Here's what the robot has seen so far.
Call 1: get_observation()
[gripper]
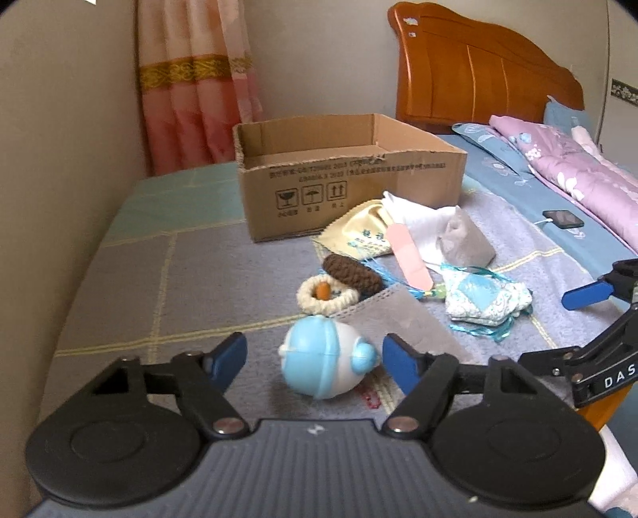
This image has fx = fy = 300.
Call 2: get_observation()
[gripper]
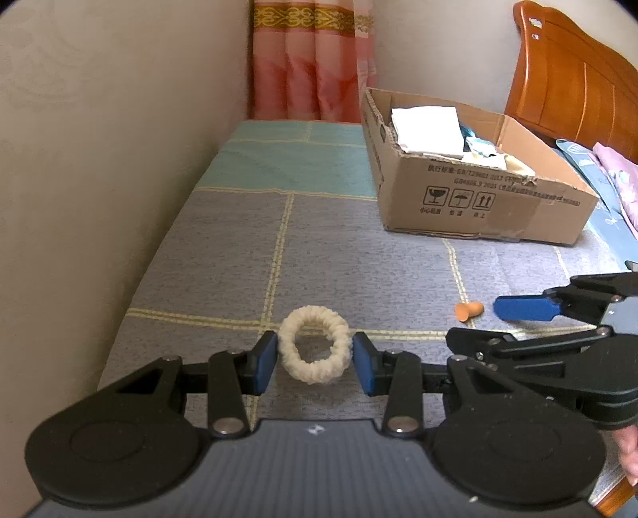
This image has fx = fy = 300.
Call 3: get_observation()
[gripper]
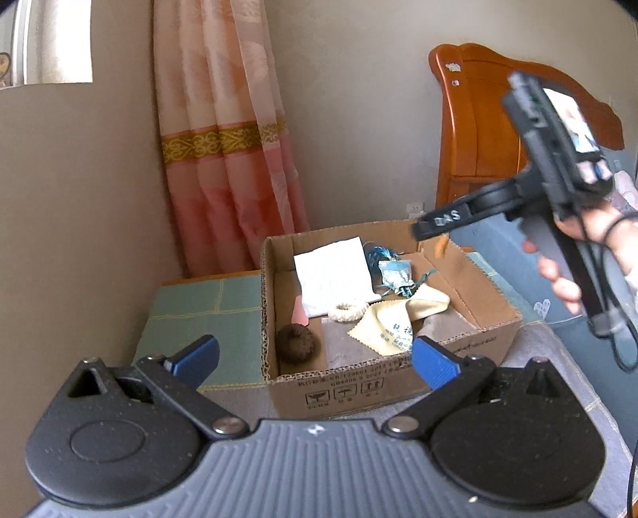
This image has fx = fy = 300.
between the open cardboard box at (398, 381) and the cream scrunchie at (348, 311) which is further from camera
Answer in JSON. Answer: {"value": "cream scrunchie"}
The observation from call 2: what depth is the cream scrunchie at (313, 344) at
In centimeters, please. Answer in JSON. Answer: {"value_cm": 17}
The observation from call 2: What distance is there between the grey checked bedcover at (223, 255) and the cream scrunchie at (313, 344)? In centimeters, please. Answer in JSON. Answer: {"value_cm": 11}
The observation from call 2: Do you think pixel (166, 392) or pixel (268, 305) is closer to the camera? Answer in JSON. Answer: {"value": "pixel (166, 392)"}
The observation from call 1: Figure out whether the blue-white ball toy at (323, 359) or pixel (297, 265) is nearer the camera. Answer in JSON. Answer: {"value": "blue-white ball toy at (323, 359)"}
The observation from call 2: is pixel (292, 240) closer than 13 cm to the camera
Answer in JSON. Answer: {"value": false}
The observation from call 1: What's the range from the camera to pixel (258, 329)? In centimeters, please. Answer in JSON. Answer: {"value_cm": 20}
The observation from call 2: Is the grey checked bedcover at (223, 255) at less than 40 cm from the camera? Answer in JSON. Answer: {"value": true}
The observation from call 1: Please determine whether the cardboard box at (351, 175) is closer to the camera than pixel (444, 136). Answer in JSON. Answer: {"value": true}
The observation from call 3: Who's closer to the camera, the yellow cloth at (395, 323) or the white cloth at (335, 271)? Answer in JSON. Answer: {"value": "yellow cloth"}
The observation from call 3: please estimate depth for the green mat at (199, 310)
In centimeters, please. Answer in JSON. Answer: {"value_cm": 40}
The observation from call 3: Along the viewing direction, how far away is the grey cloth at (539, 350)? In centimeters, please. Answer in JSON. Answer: {"value_cm": 28}
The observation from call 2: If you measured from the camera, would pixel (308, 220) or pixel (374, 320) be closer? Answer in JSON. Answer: {"value": "pixel (374, 320)"}
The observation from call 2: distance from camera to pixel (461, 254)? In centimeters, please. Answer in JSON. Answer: {"value_cm": 24}
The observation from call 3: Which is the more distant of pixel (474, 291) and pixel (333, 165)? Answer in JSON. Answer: {"value": "pixel (333, 165)"}
